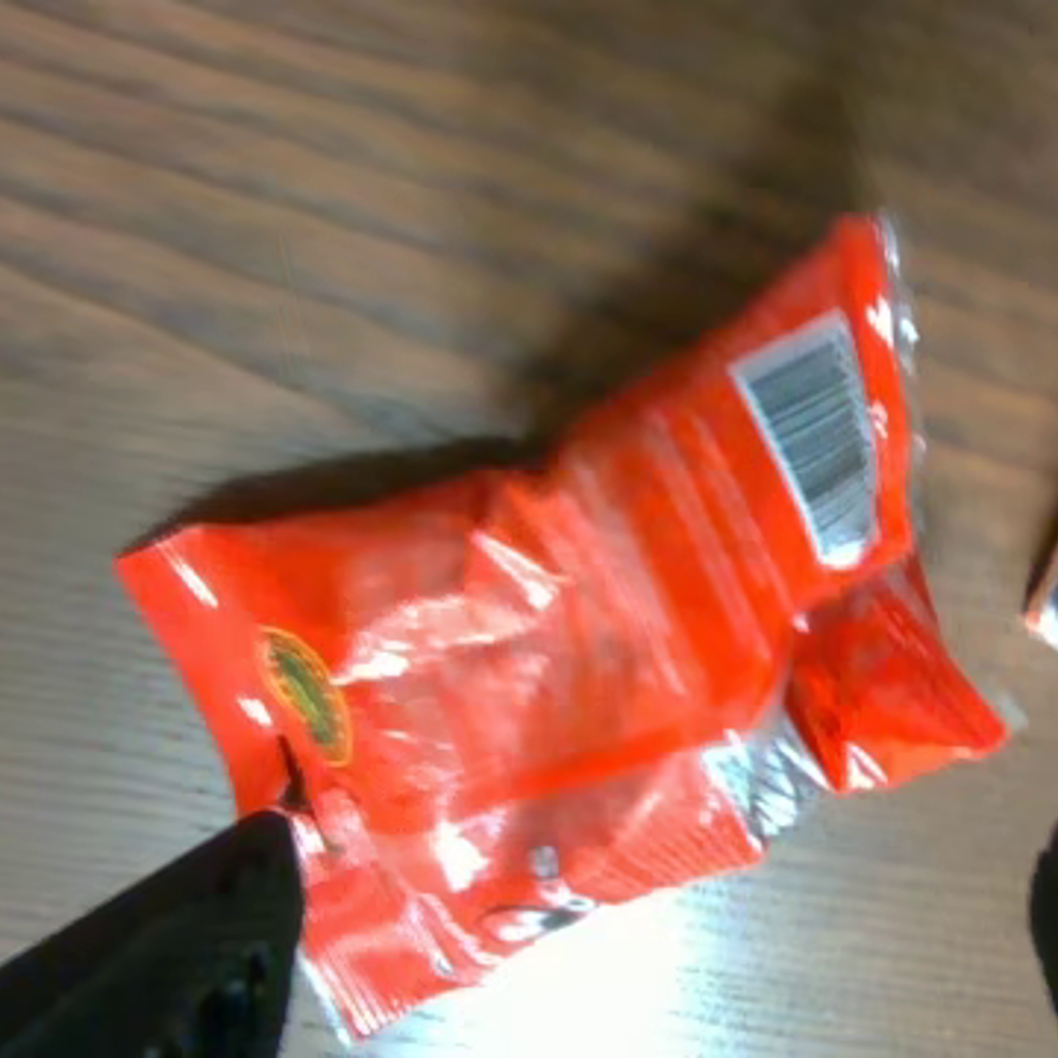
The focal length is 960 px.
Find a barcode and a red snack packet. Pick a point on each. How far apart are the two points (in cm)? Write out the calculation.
Barcode: pixel (800, 380), depth ≈ 15.4 cm
Red snack packet: pixel (545, 674), depth ≈ 16.0 cm
Gap across the image ≈ 6.4 cm
Depth gap = 16.0 - 15.4 = 0.6 cm
Total distance = sqrt(gap across the image^2 + depth gap^2) = sqrt(6.4^2 + 0.6^2) = 6.4 cm
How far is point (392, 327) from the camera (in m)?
0.180
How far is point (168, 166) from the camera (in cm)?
17.0
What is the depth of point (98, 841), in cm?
20.1
